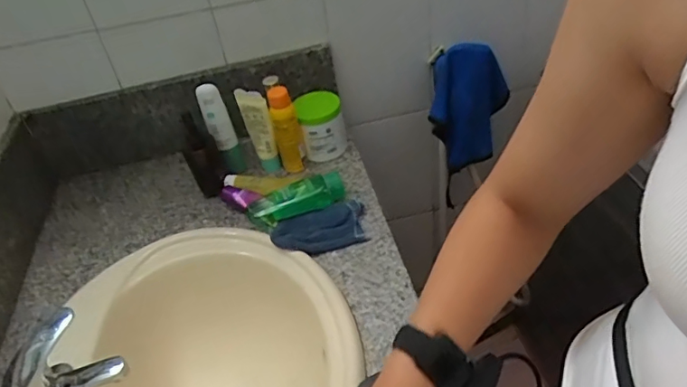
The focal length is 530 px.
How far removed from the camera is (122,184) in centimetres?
99.4

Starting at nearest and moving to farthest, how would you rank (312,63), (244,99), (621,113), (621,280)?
(621,113)
(621,280)
(244,99)
(312,63)

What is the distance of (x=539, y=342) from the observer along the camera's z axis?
678 millimetres

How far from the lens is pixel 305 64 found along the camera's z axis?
97.3 centimetres

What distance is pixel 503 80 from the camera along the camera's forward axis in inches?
40.96

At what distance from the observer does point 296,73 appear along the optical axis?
993 millimetres

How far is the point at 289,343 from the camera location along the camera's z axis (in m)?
0.790

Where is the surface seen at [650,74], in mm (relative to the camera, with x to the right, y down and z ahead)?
(155, -60, 269)

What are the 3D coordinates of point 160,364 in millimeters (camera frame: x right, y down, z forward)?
(-258, 242, 751)

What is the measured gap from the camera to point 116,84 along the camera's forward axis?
1.101 metres

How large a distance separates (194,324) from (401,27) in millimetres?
644

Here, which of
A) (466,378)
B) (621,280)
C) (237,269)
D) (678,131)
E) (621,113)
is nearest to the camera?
(678,131)

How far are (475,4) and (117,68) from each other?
714mm

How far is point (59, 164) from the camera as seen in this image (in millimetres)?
973

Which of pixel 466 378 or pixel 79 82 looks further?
pixel 79 82

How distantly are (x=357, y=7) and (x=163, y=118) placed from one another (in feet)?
1.380

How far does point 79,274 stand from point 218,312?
0.763 ft

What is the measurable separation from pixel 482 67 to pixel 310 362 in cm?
61.4

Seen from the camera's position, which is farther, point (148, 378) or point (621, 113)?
point (148, 378)

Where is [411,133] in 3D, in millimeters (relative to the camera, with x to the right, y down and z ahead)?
(149, -131, 1160)

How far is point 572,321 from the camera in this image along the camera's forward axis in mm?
682

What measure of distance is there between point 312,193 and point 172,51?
16.94 inches
